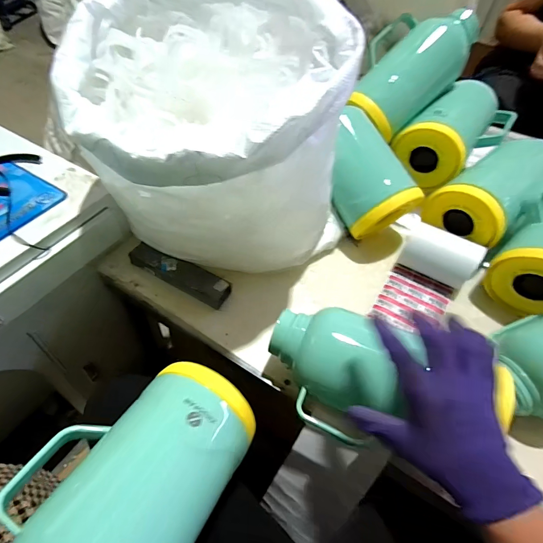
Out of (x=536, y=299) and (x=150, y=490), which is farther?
(x=536, y=299)

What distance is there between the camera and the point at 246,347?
55.0 cm

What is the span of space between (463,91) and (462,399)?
65.0 centimetres

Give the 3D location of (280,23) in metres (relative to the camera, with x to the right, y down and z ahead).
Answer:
(0.007, -0.324, 0.493)

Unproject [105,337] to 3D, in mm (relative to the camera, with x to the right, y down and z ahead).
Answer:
(-376, 150, 730)

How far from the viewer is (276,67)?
447 millimetres

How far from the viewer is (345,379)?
1.395 ft

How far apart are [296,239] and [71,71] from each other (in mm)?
393

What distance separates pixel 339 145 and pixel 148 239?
371mm

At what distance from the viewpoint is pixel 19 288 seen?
491 millimetres

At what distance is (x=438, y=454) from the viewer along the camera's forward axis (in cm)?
31.2

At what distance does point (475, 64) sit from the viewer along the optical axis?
1.295 meters

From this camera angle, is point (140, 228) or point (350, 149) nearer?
point (140, 228)

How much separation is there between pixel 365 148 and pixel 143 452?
578mm

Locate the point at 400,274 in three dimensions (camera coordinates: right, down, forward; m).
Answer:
(0.230, 0.010, 0.682)

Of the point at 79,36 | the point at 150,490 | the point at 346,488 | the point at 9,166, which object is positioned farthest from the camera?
the point at 9,166

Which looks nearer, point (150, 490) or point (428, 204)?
point (150, 490)

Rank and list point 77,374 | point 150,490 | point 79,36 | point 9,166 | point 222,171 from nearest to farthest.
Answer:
point 150,490
point 222,171
point 79,36
point 9,166
point 77,374

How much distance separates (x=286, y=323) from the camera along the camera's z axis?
477mm

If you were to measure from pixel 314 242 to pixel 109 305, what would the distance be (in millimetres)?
441

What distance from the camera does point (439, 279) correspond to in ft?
2.155

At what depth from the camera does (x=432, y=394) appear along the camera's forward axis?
0.333 meters

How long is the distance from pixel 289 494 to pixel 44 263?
525mm
